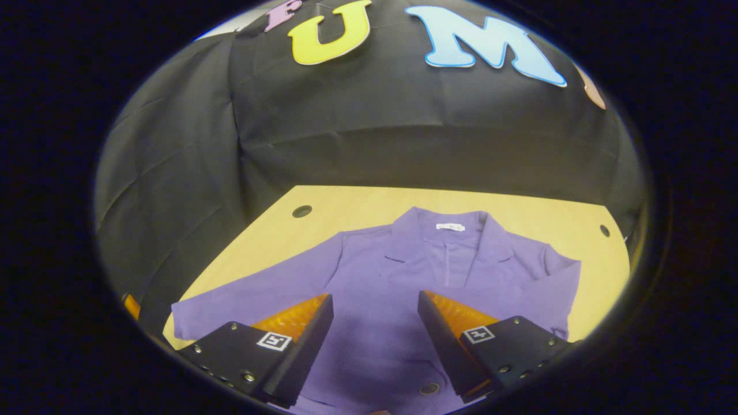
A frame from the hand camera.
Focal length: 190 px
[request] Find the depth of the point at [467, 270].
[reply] About 23 centimetres.
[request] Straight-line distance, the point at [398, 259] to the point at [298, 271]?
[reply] About 17 centimetres.
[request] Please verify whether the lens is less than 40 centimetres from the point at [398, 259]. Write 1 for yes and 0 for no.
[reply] 1
